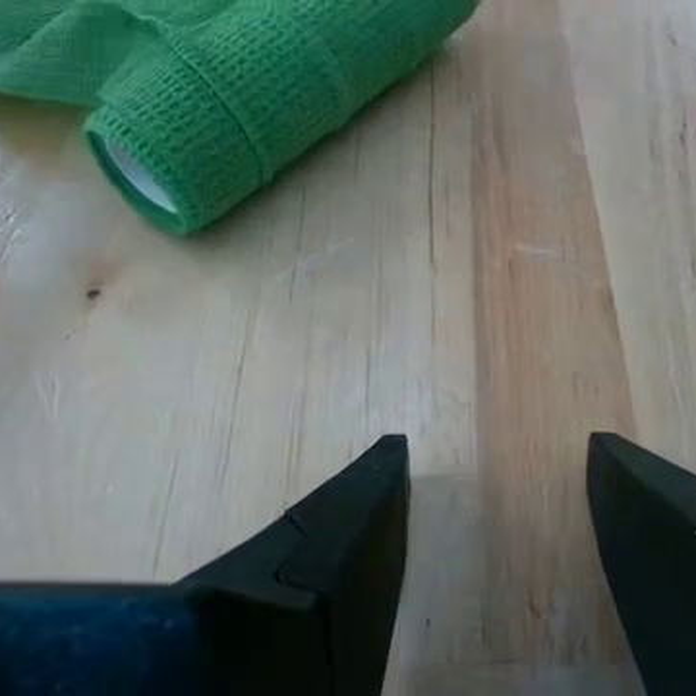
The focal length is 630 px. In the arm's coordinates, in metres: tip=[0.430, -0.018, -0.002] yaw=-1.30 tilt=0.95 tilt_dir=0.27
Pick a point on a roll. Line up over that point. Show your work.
Roll: pixel (267, 97)
Where the gripper would land: (490, 474)
Gap right in the image ≈ -0.046 m
Gap up in the image ≈ 0.073 m
Image right, in the arm's axes = (cos(yaw), sin(yaw)) = (cos(-1.30), sin(-1.30)) = (0.267, -0.964)
Image up, in the arm's axes = (-sin(yaw), cos(yaw)) = (0.964, 0.267)
Move = gap right × image right + gap up × image up = -0.046 × (0.267, -0.964) + 0.073 × (0.964, 0.267) = (0.058, 0.064) m
New position = tip + move = (0.430, -0.018) + (0.058, 0.064) = (0.488, 0.046) m
Distance to move = √(0.058² + 0.064²) = 0.086 m
Already lined up (within 0.02 m)? 0.086 ≥ 0.02, so no
